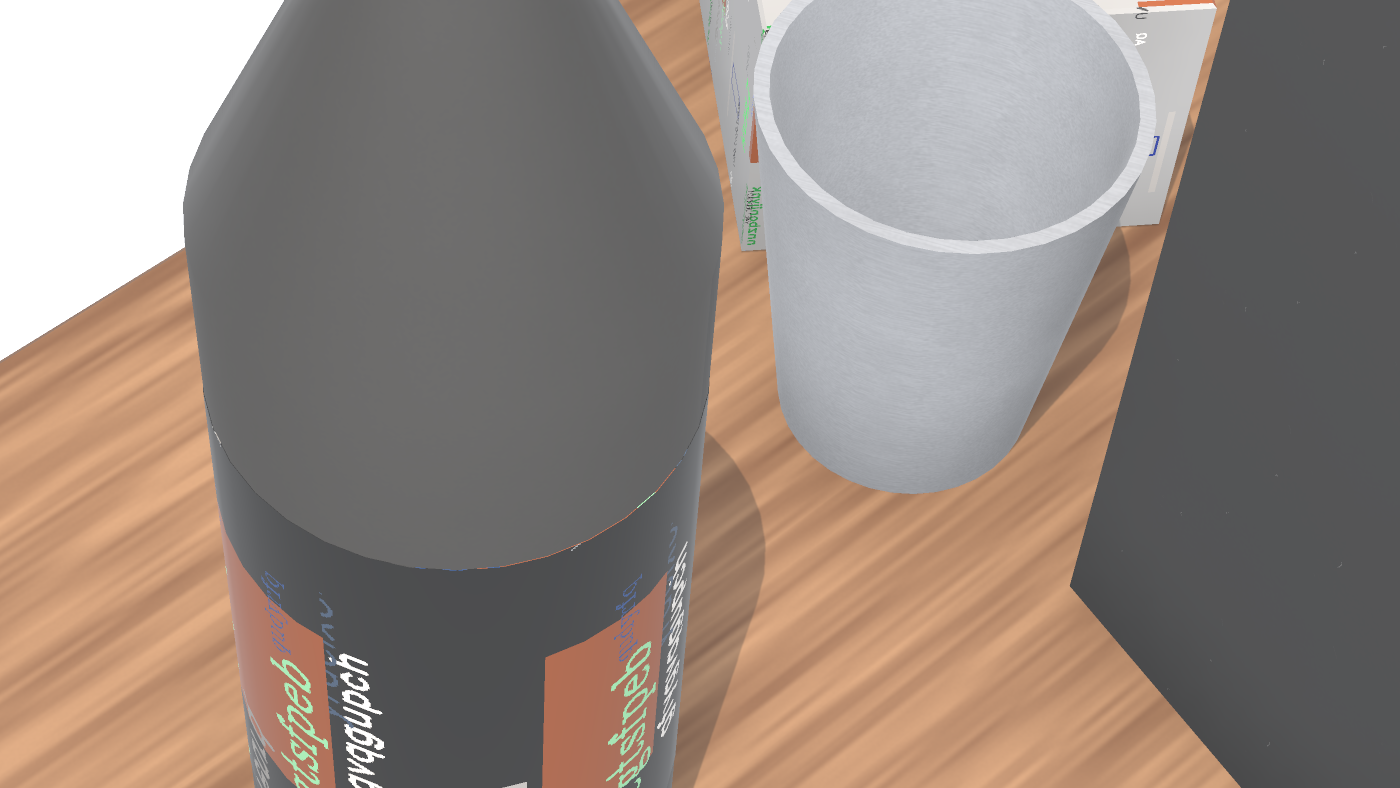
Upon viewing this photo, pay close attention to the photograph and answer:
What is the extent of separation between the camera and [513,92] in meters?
0.397

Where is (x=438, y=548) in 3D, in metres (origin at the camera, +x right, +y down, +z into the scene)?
(-0.037, 0.022, 0.444)

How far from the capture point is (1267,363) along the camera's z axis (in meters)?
0.531

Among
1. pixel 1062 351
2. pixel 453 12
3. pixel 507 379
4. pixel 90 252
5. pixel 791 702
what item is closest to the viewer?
pixel 453 12

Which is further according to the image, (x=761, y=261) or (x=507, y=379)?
(x=761, y=261)

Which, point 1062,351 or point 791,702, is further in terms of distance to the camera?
point 1062,351

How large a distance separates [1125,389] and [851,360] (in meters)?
0.056

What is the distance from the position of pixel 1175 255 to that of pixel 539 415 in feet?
0.525

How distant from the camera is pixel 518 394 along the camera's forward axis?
41.9cm

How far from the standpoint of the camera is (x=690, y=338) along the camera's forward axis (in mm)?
438

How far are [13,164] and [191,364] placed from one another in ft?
4.081

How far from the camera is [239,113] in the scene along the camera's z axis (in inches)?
16.60

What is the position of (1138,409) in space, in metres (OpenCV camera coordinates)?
(0.080, 0.003, 0.576)

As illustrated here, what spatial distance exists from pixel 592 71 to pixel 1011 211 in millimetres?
249

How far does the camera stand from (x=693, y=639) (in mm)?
620

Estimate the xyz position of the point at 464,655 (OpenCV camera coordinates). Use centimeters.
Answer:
(-3.5, 3.9, 46.8)

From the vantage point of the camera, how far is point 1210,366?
54.7cm

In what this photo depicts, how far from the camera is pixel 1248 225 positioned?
1.697 feet

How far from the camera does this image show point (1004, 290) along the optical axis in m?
0.575

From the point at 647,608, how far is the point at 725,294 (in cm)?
19.5

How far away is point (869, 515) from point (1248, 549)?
0.325 ft

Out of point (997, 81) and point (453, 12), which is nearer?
point (453, 12)

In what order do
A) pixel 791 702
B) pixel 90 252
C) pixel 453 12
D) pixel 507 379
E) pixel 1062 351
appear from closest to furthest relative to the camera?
pixel 453 12, pixel 507 379, pixel 791 702, pixel 1062 351, pixel 90 252
